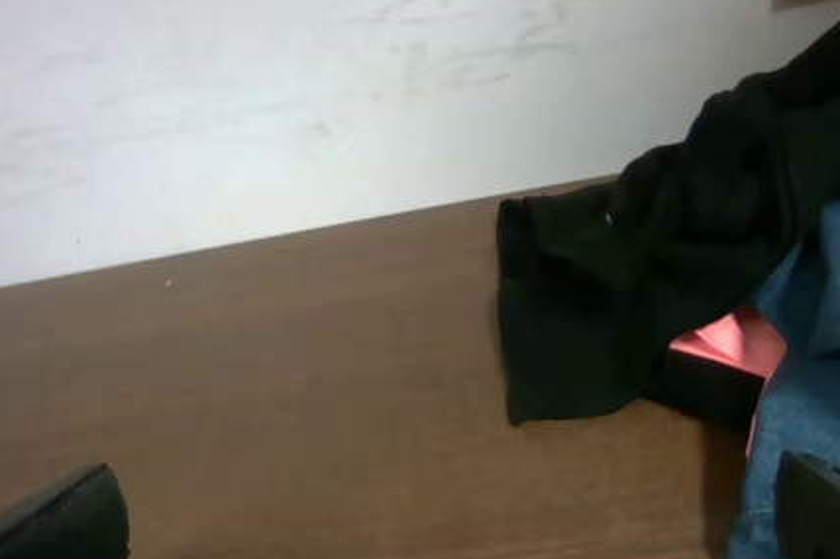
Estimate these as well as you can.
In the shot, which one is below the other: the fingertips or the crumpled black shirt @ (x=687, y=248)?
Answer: the fingertips
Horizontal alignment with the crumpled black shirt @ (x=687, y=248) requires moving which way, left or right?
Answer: right
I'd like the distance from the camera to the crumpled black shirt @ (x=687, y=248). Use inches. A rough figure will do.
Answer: about 13 inches
